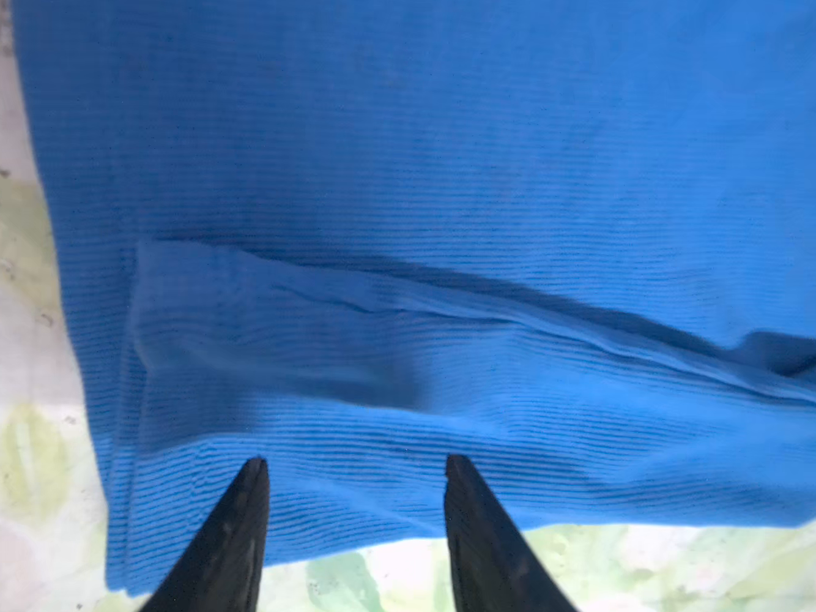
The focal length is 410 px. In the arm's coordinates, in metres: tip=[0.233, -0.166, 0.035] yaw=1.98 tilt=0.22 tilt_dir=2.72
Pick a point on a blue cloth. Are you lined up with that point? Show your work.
Blue cloth: at (498, 179)
Where the gripper would land: (345, 429)
Gap right in the image ≈ 0.037 m
Gap up in the image ≈ 0.061 m
Image right, in the arm's axes = (cos(yaw), sin(yaw)) = (cos(1.98), sin(1.98)) = (-0.398, 0.917)
Image up, in the arm's axes = (-sin(yaw), cos(yaw)) = (-0.917, -0.398)
Move = gap right · image right + gap up · image up = 0.037 · (-0.398, 0.917) + 0.061 · (-0.917, -0.398) = (-0.071, 0.010) m
Goal = tip + move = (0.233, -0.166) + (-0.071, 0.010) = (0.162, -0.156) m
Distance to move = √((-0.071)² + 0.010²) = 0.072 m
Lined up (within 0.02 m)? 0.072 ≥ 0.02, so no
